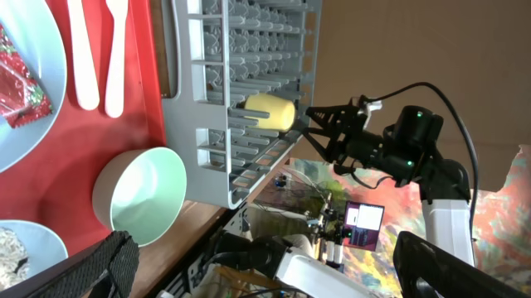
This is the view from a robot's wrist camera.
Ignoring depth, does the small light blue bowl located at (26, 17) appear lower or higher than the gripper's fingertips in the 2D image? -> Higher.
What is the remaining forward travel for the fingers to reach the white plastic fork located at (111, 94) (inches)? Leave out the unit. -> 8.3
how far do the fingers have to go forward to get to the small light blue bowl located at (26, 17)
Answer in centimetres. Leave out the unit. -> 15.8
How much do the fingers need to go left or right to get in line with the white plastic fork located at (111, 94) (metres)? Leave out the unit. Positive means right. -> -0.165
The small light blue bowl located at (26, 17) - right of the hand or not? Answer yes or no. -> No.
